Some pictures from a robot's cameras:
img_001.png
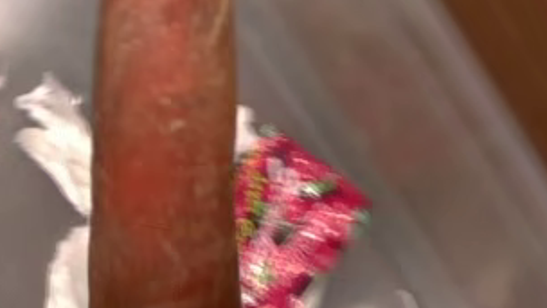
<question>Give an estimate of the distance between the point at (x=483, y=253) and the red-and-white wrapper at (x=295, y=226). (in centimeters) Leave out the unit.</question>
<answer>11.3</answer>
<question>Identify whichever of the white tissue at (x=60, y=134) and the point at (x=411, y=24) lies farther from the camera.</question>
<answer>point at (x=411, y=24)</answer>
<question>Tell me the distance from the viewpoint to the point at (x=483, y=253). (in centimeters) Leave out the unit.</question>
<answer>33.0</answer>
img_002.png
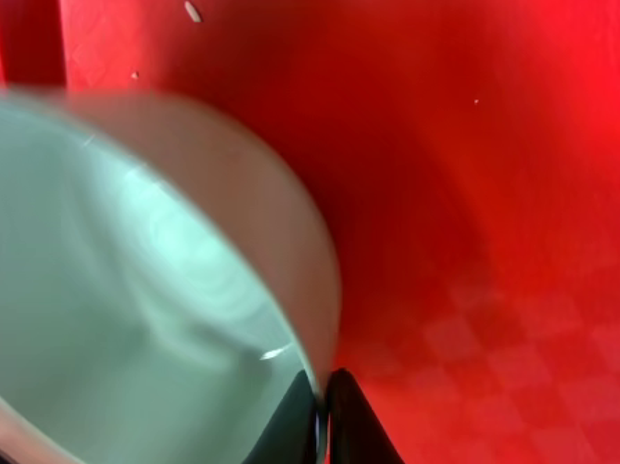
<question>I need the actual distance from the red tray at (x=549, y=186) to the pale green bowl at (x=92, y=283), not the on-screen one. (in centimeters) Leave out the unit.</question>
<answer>13.9</answer>
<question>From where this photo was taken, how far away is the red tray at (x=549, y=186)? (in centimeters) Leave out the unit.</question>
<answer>9.4</answer>
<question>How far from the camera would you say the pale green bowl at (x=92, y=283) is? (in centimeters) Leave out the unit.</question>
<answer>15.1</answer>
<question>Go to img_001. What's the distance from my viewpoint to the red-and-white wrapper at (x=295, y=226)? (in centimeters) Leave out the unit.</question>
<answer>27.7</answer>
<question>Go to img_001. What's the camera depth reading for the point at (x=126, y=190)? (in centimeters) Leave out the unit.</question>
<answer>6.9</answer>
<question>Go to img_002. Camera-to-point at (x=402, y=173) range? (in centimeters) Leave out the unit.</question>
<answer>10.9</answer>
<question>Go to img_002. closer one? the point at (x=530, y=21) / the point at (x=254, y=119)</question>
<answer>point at (x=530, y=21)</answer>
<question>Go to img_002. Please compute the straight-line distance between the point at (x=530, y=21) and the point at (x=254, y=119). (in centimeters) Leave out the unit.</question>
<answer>7.1</answer>
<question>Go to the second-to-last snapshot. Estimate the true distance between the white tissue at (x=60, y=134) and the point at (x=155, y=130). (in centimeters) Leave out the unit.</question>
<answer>19.5</answer>
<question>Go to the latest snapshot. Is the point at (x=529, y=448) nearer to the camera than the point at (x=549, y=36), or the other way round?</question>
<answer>point at (x=549, y=36)</answer>
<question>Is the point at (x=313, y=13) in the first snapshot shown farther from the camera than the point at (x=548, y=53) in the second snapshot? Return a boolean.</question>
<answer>True</answer>
